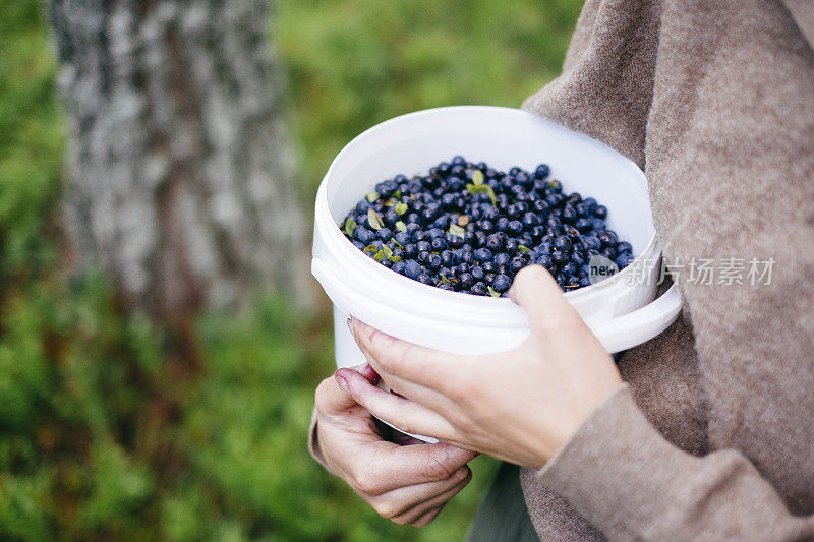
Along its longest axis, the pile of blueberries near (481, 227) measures 7 inches.
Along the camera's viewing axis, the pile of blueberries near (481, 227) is 20 inches out.
